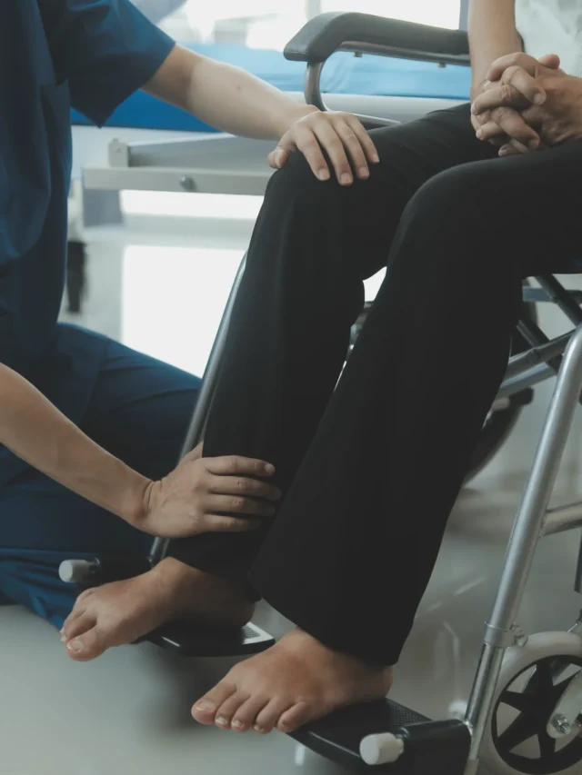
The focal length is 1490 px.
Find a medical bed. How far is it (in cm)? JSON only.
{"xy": [242, 154], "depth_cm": 264.3}
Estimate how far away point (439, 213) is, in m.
1.208
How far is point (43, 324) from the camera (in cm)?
154.7
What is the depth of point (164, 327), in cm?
271.1
